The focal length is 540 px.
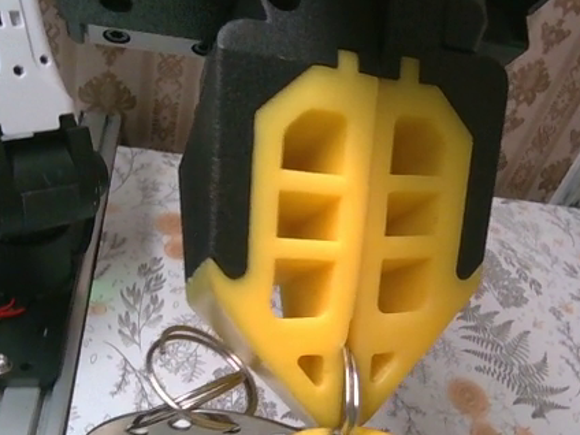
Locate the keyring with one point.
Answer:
(349,386)

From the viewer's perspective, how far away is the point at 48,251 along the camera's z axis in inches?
15.70

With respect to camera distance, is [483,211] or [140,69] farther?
[140,69]

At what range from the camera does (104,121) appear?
68.9 centimetres

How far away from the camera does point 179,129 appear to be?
73.5 centimetres

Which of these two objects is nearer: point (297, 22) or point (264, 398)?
point (297, 22)

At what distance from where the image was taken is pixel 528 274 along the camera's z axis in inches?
25.06

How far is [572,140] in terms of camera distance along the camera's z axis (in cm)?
83.4

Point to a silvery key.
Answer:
[163,434]

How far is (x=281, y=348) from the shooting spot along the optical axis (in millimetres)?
87

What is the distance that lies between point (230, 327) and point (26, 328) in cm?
37.2

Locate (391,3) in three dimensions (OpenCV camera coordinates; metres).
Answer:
(0.016, -0.034, 0.086)

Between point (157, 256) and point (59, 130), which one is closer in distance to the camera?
point (59, 130)

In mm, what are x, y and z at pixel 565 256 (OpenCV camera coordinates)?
(373, 52, 692)

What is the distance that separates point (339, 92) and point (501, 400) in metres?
0.455

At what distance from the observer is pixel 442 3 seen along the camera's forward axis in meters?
0.089

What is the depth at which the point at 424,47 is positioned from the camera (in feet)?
0.291

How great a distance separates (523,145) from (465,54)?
81.6 cm
